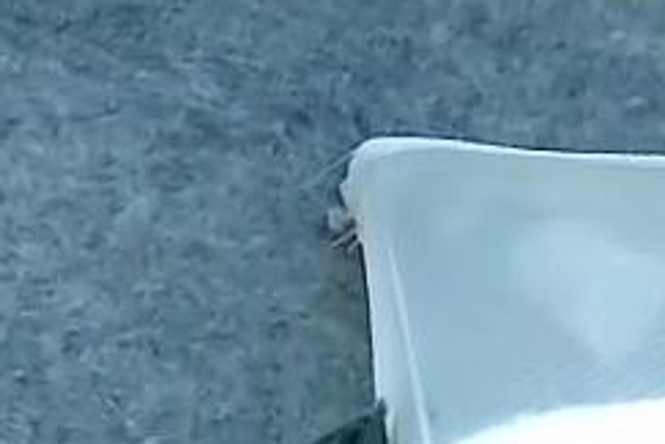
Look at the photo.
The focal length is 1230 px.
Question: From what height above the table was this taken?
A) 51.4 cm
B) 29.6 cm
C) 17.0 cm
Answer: B)

